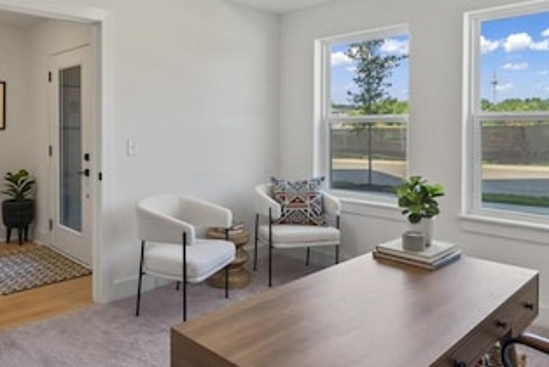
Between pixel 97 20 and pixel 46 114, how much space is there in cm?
203

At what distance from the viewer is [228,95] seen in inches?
162

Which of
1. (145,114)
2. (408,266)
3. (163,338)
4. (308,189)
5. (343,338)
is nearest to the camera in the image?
(343,338)

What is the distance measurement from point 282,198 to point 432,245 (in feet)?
6.24

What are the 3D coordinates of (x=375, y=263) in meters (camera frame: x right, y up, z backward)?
(0.42, -0.34, -2.23)

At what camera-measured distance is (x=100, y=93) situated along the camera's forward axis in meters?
3.17

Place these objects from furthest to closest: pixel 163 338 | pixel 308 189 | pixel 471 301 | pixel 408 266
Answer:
pixel 308 189, pixel 163 338, pixel 408 266, pixel 471 301

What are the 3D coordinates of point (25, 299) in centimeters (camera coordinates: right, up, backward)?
(-182, -84, -335)

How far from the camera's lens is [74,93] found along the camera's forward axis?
13.8ft

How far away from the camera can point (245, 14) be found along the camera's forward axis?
420 centimetres

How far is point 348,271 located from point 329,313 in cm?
47

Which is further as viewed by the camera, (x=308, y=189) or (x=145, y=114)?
(x=308, y=189)

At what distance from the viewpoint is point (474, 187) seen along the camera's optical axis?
3683 mm

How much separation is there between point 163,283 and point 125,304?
1.50ft

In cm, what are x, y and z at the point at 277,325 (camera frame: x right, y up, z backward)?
(0, -42, -151)

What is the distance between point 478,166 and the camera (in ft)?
12.0

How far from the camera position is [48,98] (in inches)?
180

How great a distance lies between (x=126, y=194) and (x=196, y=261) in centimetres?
78

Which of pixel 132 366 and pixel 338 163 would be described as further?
pixel 338 163

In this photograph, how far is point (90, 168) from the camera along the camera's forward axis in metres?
3.62

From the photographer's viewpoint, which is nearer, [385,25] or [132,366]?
[132,366]

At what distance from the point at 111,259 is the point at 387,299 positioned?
224 centimetres

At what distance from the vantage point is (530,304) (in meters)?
2.06
